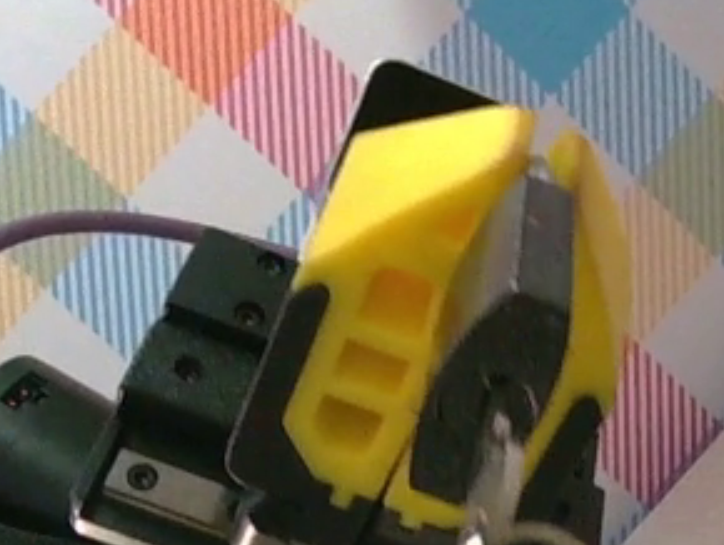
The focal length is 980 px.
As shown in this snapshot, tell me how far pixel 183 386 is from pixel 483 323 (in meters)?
0.10

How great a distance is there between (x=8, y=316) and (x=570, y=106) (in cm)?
43.3

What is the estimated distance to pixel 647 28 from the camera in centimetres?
73.6

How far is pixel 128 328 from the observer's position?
2.329 ft

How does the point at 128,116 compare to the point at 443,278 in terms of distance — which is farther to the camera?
the point at 128,116

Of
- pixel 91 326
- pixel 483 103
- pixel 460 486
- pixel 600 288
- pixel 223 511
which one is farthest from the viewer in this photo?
pixel 91 326

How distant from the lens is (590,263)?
0.14 m

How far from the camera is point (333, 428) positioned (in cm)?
15.6

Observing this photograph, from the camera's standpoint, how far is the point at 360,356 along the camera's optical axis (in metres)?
0.15

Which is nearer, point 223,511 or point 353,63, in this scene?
point 223,511

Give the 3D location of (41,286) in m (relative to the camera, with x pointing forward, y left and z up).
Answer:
(0.707, 0.227, -0.011)

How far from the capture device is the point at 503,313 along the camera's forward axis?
106 mm

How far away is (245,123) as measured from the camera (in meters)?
0.72

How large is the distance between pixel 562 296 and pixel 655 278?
0.66 m

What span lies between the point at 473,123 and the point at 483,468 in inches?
2.18

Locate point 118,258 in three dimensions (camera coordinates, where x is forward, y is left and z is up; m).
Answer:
(0.710, 0.172, 0.009)

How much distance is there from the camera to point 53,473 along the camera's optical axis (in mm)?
245

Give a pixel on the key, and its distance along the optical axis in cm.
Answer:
(495, 451), 11.2 cm
